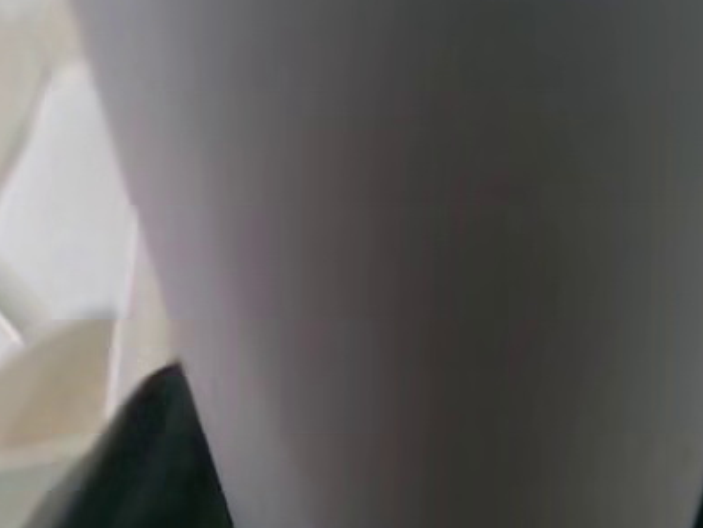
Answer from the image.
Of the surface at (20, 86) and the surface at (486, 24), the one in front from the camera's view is the surface at (486, 24).
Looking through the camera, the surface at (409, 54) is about 4.3cm away.
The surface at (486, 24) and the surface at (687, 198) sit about 1.9cm from each other.
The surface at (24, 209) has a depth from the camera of 22.5cm.
